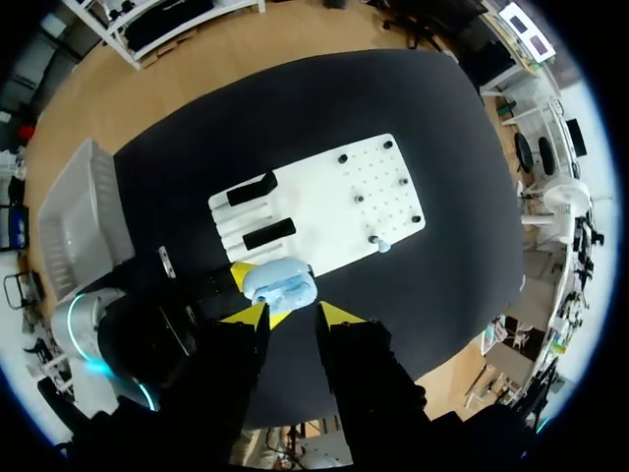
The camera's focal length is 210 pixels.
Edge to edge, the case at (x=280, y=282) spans 2 inches.
